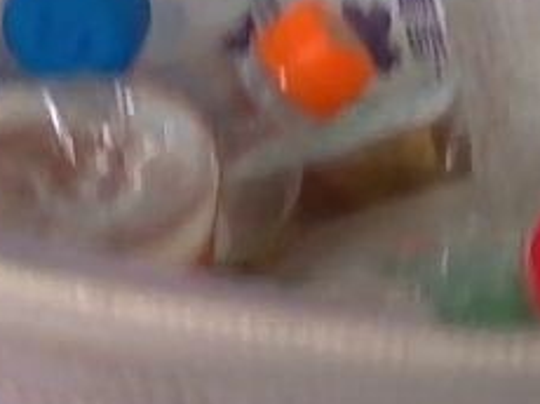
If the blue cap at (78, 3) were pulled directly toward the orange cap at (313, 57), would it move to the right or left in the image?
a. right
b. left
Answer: a. right
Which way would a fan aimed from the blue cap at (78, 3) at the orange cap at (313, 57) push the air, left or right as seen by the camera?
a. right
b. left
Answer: a. right
